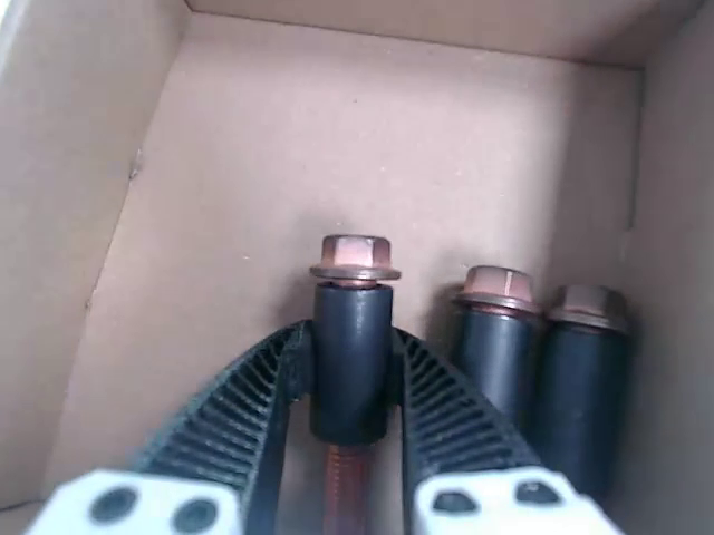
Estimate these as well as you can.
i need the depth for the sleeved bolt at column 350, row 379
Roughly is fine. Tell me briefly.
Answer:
Approximately 5 inches.
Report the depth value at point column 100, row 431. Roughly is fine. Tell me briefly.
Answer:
6 inches or so.
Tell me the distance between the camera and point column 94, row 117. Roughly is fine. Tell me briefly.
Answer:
Depth: 6 inches.
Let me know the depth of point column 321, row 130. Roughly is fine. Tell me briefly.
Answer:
About 7 inches.
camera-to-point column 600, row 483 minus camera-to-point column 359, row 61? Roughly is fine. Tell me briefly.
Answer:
Around -2 inches, I think.
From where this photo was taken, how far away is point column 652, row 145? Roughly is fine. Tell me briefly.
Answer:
Approximately 6 inches.
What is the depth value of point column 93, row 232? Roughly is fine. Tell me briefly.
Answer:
I'd say 6 inches.
